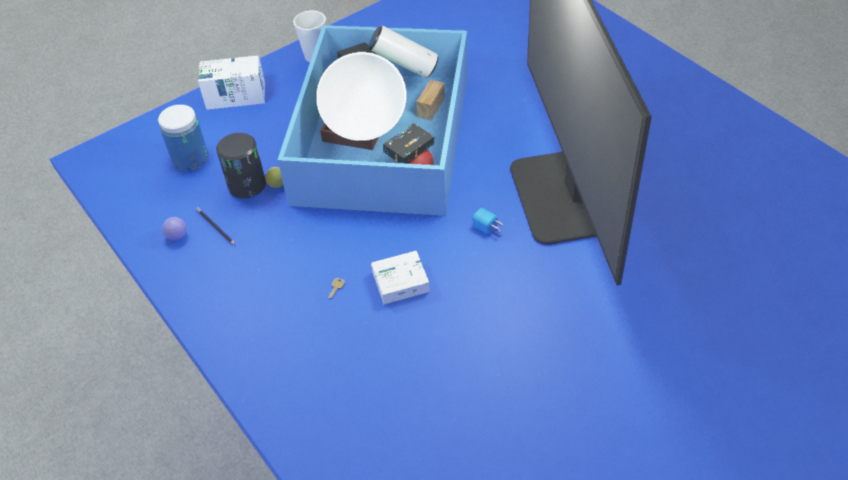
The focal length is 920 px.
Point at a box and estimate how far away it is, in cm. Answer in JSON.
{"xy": [400, 277], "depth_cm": 156.7}
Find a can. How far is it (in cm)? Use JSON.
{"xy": [241, 165], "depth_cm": 167.9}
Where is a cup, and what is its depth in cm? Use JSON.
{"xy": [309, 30], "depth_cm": 193.4}
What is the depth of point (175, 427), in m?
2.476
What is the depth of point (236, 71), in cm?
188.1
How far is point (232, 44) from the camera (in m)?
3.583
